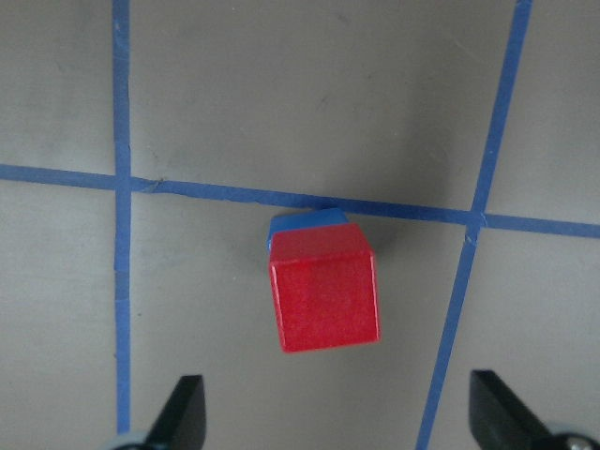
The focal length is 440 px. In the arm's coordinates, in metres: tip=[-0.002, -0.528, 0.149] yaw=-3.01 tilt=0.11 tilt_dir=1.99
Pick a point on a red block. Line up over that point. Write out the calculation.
Red block: at (322, 266)
Where the gripper would land: (323, 322)
Error right in the picture ~ 0.000 m
Error up in the picture ~ 0.029 m
Picture right, in the arm's axes = (cos(yaw), sin(yaw)) = (cos(-3.01), sin(-3.01)) = (-0.991, -0.131)
Picture up, in the arm's axes = (-sin(yaw), cos(yaw)) = (0.131, -0.991)
Move = error right * picture right + error up * picture up = 0.000 * (-0.991, -0.131) + 0.029 * (0.131, -0.991) = (0.004, -0.029) m
Goal = tip + move = (-0.002, -0.528) + (0.004, -0.029) = (0.002, -0.557) m
Distance to move = sqrt(0.004**2 + (-0.029)**2) = 0.029 m
Already lined up (within 0.02 m)? 0.029 >= 0.02, so no
